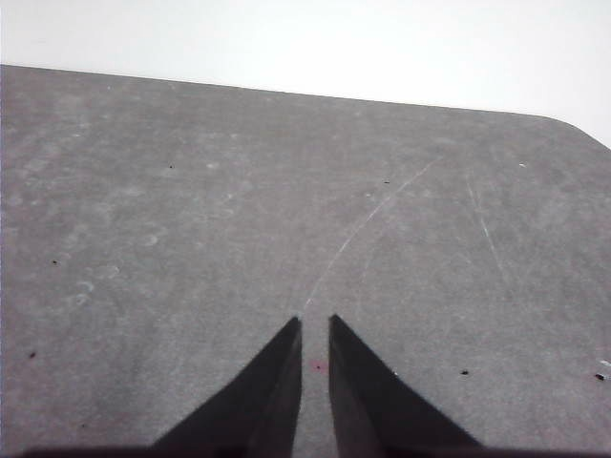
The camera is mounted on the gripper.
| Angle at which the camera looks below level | 34° |
